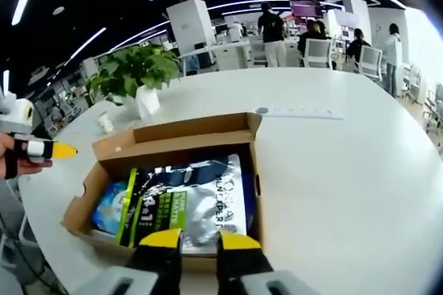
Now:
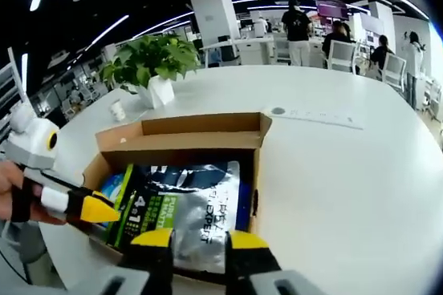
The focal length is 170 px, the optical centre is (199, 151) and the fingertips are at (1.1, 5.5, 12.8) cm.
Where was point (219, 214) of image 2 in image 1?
[228, 201]
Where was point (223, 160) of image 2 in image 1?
[222, 155]
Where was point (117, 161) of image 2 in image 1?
[115, 169]
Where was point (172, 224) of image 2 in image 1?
[186, 217]
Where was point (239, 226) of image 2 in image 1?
[249, 209]
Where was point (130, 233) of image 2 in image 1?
[145, 231]
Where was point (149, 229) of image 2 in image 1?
[162, 226]
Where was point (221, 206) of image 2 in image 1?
[229, 194]
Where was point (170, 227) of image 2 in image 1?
[179, 226]
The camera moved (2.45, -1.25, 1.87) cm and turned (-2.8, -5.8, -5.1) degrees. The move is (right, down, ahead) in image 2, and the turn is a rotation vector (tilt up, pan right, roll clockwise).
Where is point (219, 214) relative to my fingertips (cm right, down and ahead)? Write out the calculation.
In image 1: (228, 201)
Lens distortion: small
Corrected for the turn = (228, 201) rotated by (2.8, 5.8, 5.1) degrees = (241, 196)
Disparity in x = 241 - 219 = 22 px
Pixels from centre = 241 - 199 = 42 px
Depth = (focal length * move right - pixels from centre * move ahead) / disparity = (170 * 2.45 - 42 * 1.87) / 22 = (416.5 - 78.54) / 22 = 337.96 / 22 = 15.4 cm
Right of the camera ~ 2.0 cm
Down from the camera ~ 6.0 cm
Offset = (right, down, depth) - fingertips = (2.0, 6.0, 15.4) - (1.1, 5.5, 12.8) = (0.9, 0.5, 2.6) cm
Between the fingers? no
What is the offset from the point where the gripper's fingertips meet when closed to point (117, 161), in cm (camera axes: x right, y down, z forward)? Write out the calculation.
In image 1: (115, 169)
Lens distortion: small
Corrected for the turn = (115, 169) rotated by (2.8, 5.8, 5.1) degrees = (135, 154)
Disparity in x = 135 - 117 = 18 px
Pixels from centre = 135 - 199 = -64 px
Depth = (focal length * move right - pixels from centre * move ahead) / disparity = (170 * 2.45 - (-64) * 1.87) / 18 = (416.5 - (-119.68)) / 18 = 536.18 / 18 = 29.8 cm
Right of the camera ~ -15.6 cm
Down from the camera ~ 1.9 cm
Offset = (right, down, depth) - fingertips = (-15.6, 1.9, 29.8) - (1.1, 5.5, 12.8) = (-16.7, -3.6, 17.0) cm
Between the fingers? no
